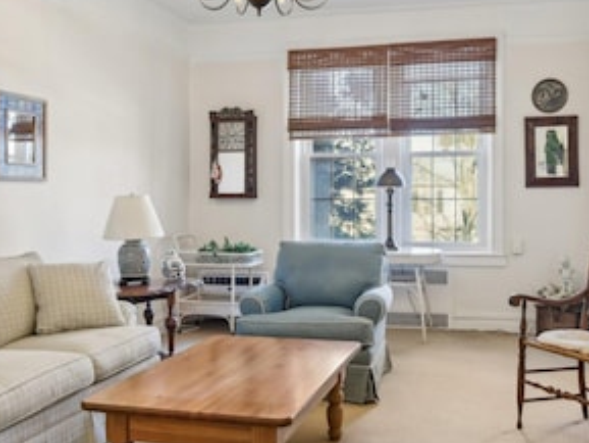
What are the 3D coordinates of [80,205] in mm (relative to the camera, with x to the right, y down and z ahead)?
(-1478, -123, 4811)

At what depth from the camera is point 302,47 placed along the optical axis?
19.9 feet

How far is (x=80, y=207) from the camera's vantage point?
4812 mm

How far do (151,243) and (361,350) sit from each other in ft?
8.37

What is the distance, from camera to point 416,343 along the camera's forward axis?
530 centimetres

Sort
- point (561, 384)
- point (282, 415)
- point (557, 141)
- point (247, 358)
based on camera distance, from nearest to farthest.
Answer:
point (282, 415) → point (247, 358) → point (561, 384) → point (557, 141)

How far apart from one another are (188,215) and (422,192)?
86.3 inches

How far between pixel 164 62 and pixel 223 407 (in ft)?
13.5

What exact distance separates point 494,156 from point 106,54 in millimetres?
3249

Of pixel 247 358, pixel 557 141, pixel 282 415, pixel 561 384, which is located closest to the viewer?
pixel 282 415

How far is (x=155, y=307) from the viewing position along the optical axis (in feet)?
18.9

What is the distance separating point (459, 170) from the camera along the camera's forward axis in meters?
5.89

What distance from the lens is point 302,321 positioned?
3.99 meters

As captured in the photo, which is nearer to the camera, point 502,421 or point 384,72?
point 502,421

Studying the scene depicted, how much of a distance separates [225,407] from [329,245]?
2218 mm

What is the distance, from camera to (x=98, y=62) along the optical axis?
16.4ft

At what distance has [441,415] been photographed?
11.9ft

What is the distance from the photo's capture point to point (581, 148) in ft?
17.9

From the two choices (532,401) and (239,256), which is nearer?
(532,401)

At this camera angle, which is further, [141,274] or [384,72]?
[384,72]

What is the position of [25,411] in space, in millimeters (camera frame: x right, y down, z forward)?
(-1034, 727, 2746)

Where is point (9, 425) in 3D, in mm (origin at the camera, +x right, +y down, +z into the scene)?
(-1071, 763, 2687)

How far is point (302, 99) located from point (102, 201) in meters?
2.03
